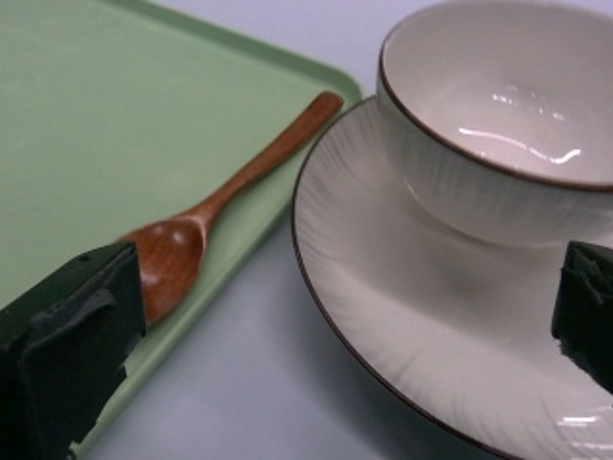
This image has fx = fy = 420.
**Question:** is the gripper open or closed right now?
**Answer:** it's open.

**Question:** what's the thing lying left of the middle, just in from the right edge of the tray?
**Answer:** a wooden spoon

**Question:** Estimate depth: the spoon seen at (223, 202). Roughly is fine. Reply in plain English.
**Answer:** From where the picture was taken, the spoon seen at (223, 202) is about 20 centimeters away.

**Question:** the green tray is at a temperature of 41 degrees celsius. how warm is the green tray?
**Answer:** 41 degrees celsius

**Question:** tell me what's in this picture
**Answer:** a wooden spoon rests on a green tray next to a white bowl or cup on a matching plate with a dark rim, with dark gripper jaws at the sides.

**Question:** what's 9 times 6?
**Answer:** 54

